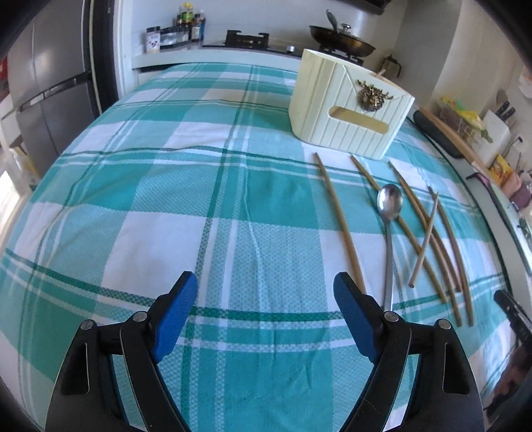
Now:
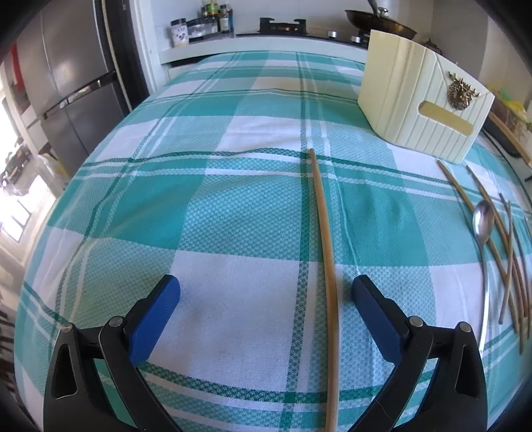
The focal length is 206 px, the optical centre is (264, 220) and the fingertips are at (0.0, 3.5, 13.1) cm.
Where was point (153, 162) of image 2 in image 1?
[118, 155]
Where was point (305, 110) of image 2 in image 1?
[238, 118]
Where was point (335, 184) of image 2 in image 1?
[244, 170]
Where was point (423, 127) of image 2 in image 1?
[335, 128]
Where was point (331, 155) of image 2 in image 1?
[247, 150]
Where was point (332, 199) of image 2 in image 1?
[239, 180]
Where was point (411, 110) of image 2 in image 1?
[322, 114]
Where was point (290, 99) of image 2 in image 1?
[229, 109]
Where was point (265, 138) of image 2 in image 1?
[200, 139]
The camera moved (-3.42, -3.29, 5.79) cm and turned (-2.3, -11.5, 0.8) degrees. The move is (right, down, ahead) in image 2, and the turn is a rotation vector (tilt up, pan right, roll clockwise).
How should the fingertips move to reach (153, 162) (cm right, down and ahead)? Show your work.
In image 1: (118, 155)
Lens distortion: too large to triangulate
Depth: about 17.2 cm
Right of the camera: about -10.6 cm
Down from the camera: about -5.5 cm
From the fingertips = (right, down, depth) - fingertips = (-10.6, -5.5, 17.2) - (0.0, 3.5, 13.1) = (-10.6, -9.0, 4.1) cm
Between the fingers? no
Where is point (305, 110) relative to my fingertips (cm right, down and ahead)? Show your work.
In image 1: (238, 118)
Lens distortion: too large to triangulate
Depth: about 22.2 cm
Right of the camera: about 5.0 cm
Down from the camera: about -13.3 cm
From the fingertips = (right, down, depth) - fingertips = (5.0, -13.3, 22.2) - (0.0, 3.5, 13.1) = (5.0, -16.8, 9.1) cm
Between the fingers? no
